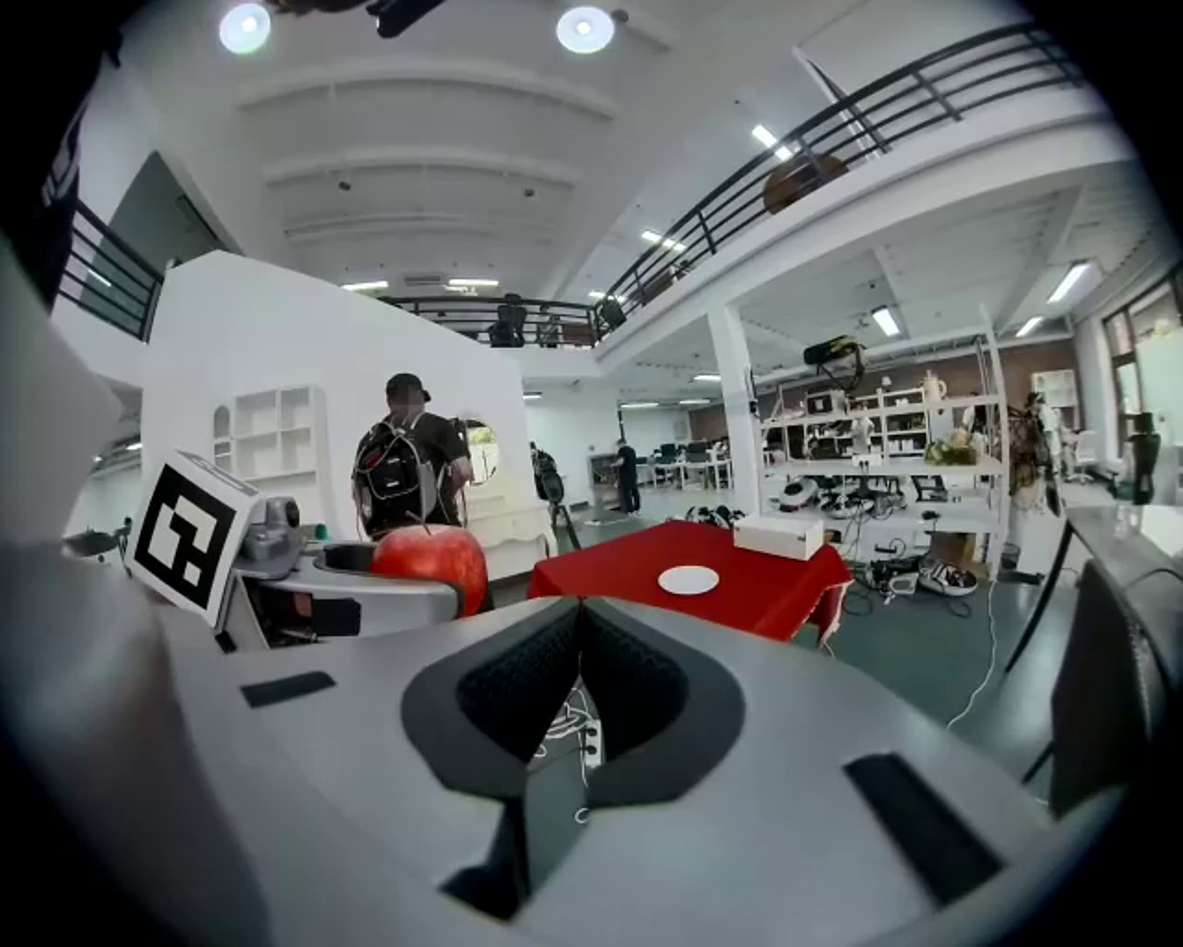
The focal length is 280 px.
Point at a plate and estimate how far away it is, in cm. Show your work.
Position in the image: (688, 579)
Endpoints: (658, 580), (718, 580)
Size in the image = 718 - 658 = 60 px
Physical size ≈ 15.3 cm
Depth = focal length × physical size / size in the image = 280 × 15.3 / 60 = 71.4 cm
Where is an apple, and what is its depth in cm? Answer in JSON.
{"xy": [427, 559], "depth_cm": 17.1}
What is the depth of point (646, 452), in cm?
642.4
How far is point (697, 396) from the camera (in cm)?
649.6
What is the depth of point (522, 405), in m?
2.545
